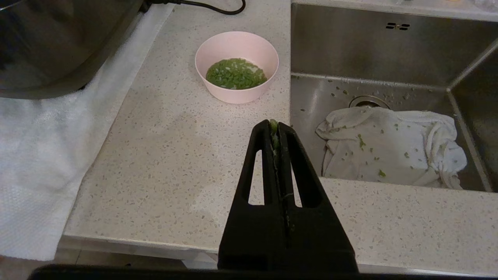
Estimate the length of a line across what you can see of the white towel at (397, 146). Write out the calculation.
Actual span ≈ 29.9 cm
Endpoints: (327, 140), (463, 152)
Span in the image = √((463 − 327)² + (152 − 140)²) = 137 px
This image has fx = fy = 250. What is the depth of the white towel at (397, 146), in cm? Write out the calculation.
Distance = focal length × actual span ÷ span in the image = 250 × 29.9 ÷ 137 = 54.6 cm
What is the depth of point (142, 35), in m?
0.417
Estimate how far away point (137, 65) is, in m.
0.394
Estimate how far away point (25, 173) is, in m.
0.298
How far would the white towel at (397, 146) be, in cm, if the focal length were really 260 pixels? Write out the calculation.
Distance = focal length × actual span ÷ span in the image = 260 × 29.9 ÷ 137 = 56.7 cm
